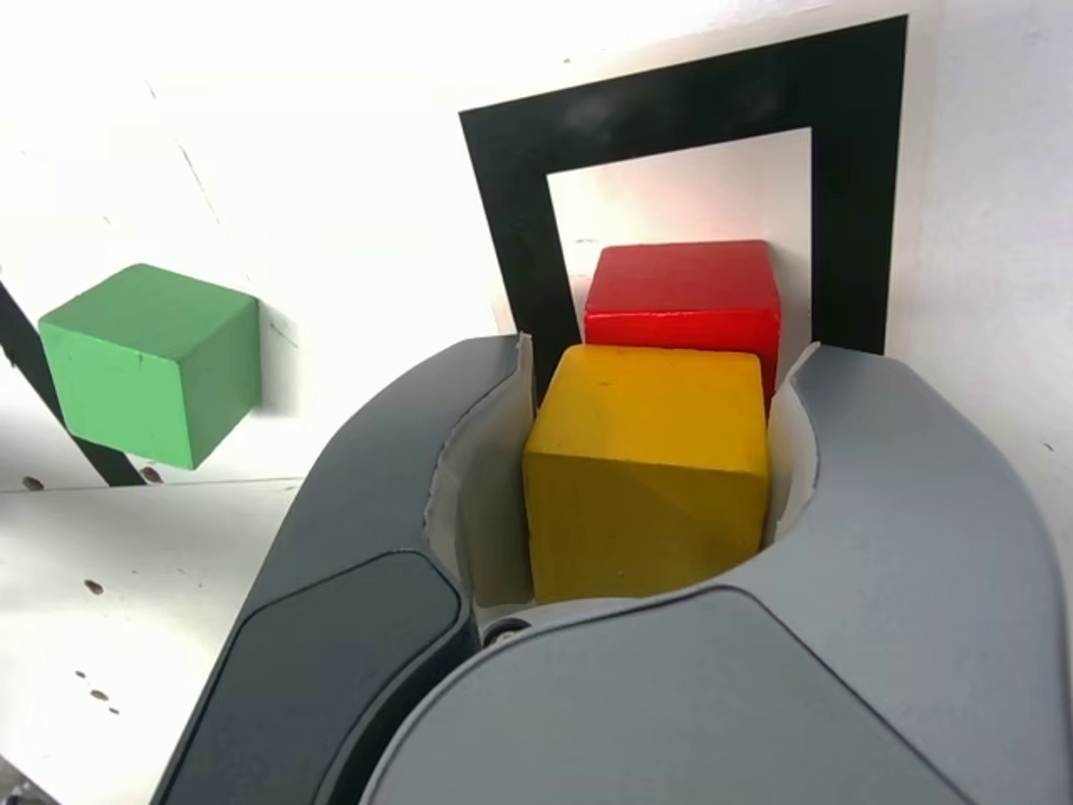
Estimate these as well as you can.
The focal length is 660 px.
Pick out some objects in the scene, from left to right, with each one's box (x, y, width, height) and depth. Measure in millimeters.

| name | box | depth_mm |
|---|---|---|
| green cube | [40, 265, 220, 205] | 169 |
| red cube | [583, 242, 198, 162] | 140 |

